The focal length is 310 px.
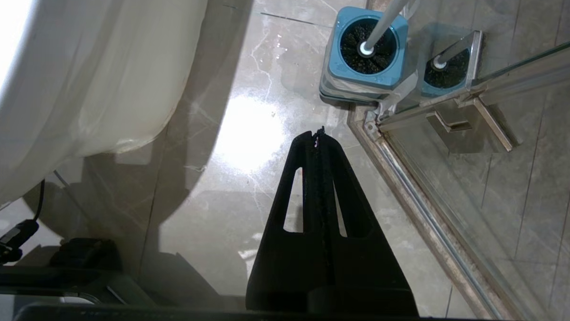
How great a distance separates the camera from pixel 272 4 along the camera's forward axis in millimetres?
582

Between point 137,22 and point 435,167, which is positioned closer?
point 137,22

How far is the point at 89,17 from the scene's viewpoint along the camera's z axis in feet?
0.82

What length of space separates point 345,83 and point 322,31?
203 mm

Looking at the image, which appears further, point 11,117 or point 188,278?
point 188,278

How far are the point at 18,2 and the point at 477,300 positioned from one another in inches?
28.34

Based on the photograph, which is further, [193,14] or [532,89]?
[193,14]

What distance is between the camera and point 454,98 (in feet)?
0.91

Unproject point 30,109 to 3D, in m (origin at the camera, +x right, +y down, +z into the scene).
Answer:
(-0.179, -0.036, 0.211)

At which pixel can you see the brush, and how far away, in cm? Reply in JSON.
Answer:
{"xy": [383, 21], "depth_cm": 34.9}

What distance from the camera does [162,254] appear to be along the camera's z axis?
1.871 feet

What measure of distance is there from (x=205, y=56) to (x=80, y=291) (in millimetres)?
428

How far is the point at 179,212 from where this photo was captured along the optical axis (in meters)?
0.57

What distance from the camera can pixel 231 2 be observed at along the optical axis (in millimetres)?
581

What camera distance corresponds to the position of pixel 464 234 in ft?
1.77

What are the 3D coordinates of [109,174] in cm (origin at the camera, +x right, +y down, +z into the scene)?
(-33.4, 2.6, 57.5)

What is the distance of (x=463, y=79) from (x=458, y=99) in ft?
0.06

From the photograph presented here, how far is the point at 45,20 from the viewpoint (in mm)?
197
